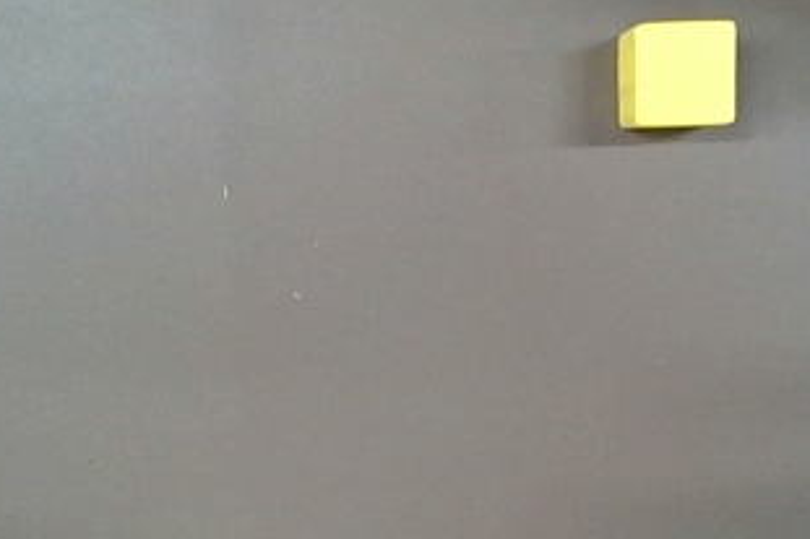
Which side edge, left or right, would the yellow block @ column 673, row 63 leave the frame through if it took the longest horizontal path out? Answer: left
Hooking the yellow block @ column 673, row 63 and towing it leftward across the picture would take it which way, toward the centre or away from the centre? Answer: toward the centre
